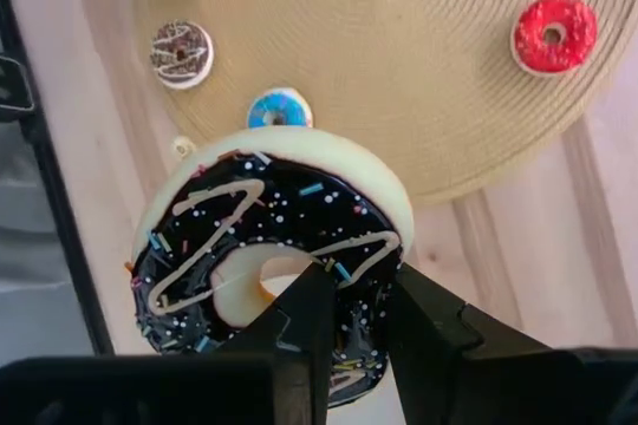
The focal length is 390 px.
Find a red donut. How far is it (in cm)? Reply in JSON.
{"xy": [554, 36], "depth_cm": 24.3}
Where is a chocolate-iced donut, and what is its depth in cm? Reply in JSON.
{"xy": [286, 193], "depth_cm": 8.5}
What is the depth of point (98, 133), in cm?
32.0
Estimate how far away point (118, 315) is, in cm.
33.1
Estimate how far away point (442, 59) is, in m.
0.267
